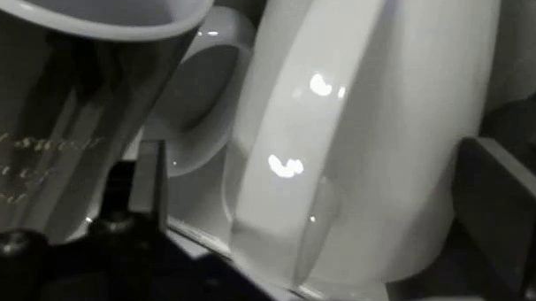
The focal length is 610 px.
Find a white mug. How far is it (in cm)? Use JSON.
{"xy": [317, 188], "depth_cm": 12.6}
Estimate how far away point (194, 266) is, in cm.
10.2
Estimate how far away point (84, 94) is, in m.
0.15
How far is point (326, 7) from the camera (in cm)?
13.2
